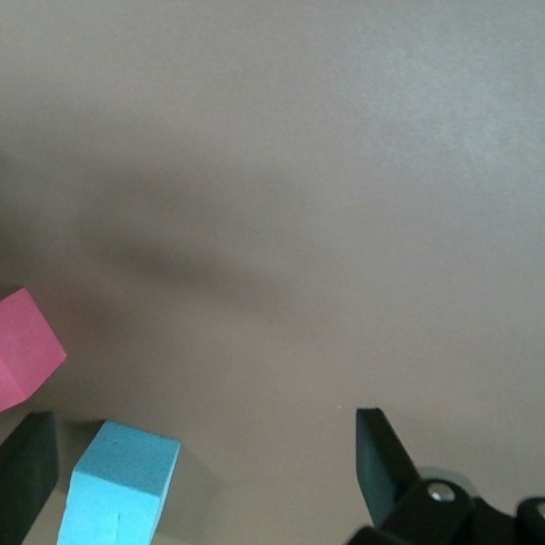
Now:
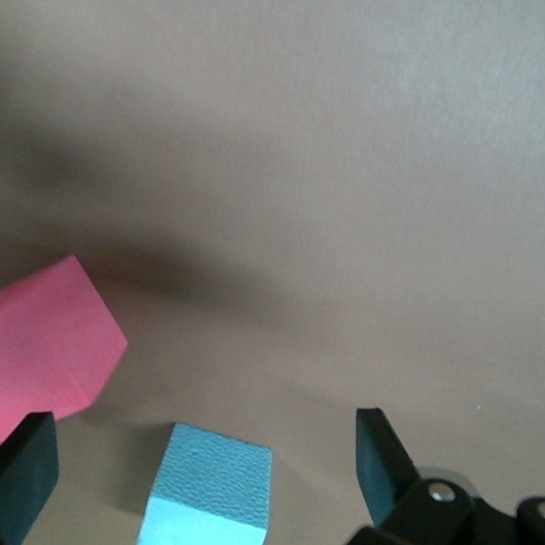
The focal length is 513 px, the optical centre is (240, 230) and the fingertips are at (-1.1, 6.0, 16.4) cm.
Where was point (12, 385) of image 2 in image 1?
out of view
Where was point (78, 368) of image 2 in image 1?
[19, 373]
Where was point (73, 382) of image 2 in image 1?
[14, 383]
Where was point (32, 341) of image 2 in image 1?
out of view
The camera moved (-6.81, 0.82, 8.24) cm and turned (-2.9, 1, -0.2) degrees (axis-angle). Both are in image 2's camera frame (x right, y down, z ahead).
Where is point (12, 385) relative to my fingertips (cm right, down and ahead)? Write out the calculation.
Match in image 1: out of view, so can't triangulate
Depth ≈ 23.2 cm
Right of the camera = (x - centre x) × depth / focal length = (12 - 240) × 23.2 / 513 = -10.3 cm
Down from the camera = (y - centre y) × depth / focal length = (385 - 230) × 23.2 / 513 = 7.0 cm
From the fingertips = (right, down, depth) - fingertips = (-10.3, 7.0, 23.2) - (-1.1, 6.0, 16.4) = (-9.2, 1.0, 6.8) cm
Between the fingers? no
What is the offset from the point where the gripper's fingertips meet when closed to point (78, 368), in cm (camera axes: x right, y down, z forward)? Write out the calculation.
Match in image 1: (19, 373)
Lens distortion: small
Without the rotation = (19, 373) rotated by (2.9, -1, 0.2) degrees = (11, 346)
Shift in x = 11 - 78 = -67 px
Pixels from centre = 11 - 240 = -229 px
Depth = (focal length × move right - pixels from centre × move ahead) / shift = (513 × (-6.81) - (-229) × 8.24) / (-67) = (-3493.53 - (-1886.96)) / (-67) = -1606.57 / (-67) = 24.0 cm
Right of the camera = (x - centre x) × depth / focal length = (78 - 240) × 24.0 / 513 = -7.6 cm
Down from the camera = (y - centre y) × depth / focal length = (368 - 230) × 24.0 / 513 = 6.5 cm
From the fingertips = (right, down, depth) - fingertips = (-7.6, 6.5, 24.0) - (-1.1, 6.0, 16.4) = (-6.5, 0.5, 7.6) cm
Between the fingers? no
